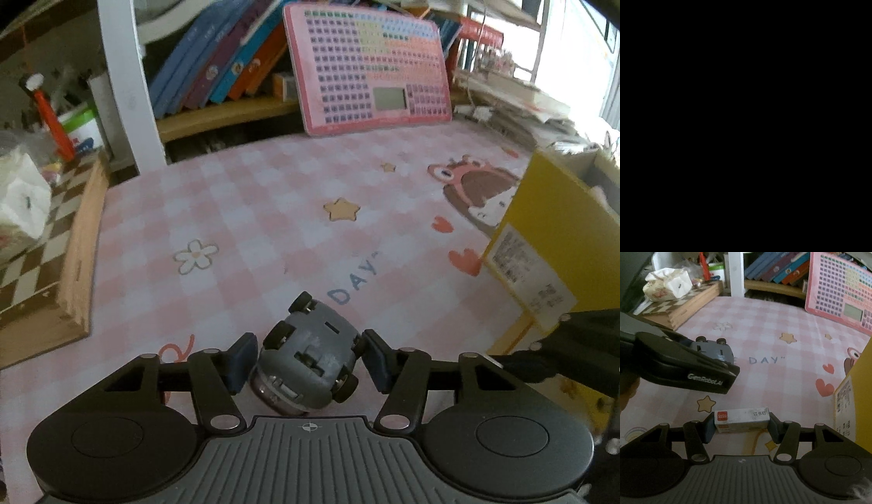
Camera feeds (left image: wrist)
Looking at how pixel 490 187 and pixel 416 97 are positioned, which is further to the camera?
pixel 416 97

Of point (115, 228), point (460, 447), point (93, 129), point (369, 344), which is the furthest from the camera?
point (93, 129)

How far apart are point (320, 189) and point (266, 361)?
0.711 ft

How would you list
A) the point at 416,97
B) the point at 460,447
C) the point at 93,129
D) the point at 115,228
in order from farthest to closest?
the point at 416,97, the point at 93,129, the point at 115,228, the point at 460,447

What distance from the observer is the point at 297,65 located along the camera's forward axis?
32.6 centimetres

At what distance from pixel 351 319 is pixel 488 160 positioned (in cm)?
37.8

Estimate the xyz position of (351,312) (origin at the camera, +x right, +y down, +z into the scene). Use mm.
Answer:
(28, 32, 200)

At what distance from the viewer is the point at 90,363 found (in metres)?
0.161

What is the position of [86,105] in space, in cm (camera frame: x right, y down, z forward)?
(-33.4, -24.1, 28.2)

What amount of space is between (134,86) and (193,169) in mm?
137

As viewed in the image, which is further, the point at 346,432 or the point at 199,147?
the point at 199,147

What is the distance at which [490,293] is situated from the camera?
0.211 metres

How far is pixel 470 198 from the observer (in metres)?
0.300

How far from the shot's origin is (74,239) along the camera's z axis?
0.189 meters

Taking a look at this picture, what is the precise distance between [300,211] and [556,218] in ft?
0.730

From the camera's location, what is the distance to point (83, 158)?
0.922 feet

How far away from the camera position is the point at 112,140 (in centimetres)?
32.8

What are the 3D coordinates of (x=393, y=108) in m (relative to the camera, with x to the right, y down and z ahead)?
(0.136, -0.260, 0.410)

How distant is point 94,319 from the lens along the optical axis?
186 millimetres

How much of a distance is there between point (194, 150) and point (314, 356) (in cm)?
36.6

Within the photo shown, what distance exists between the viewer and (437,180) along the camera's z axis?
0.320 m

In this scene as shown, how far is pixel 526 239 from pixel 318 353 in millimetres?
187

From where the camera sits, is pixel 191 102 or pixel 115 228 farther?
pixel 191 102
